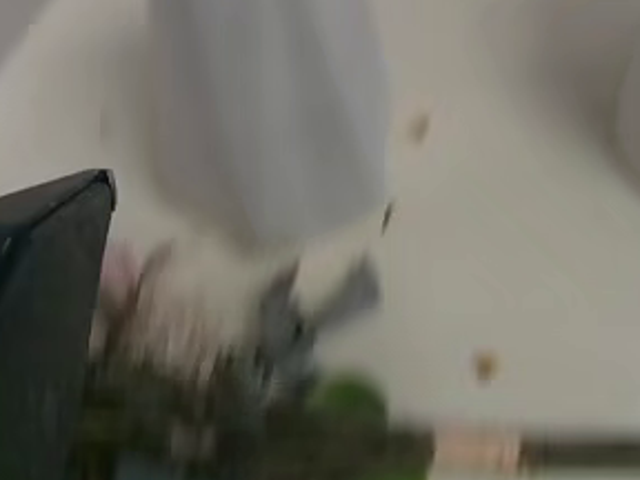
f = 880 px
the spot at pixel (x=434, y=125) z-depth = 0.314 m
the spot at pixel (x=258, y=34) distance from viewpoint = 0.219 m
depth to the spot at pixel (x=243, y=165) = 0.260 m
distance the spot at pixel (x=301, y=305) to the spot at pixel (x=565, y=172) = 0.102 m
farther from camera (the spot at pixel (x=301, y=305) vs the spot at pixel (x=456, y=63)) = The spot at pixel (x=456, y=63)
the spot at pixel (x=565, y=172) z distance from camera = 0.300 m
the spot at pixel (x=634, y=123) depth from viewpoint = 0.286 m
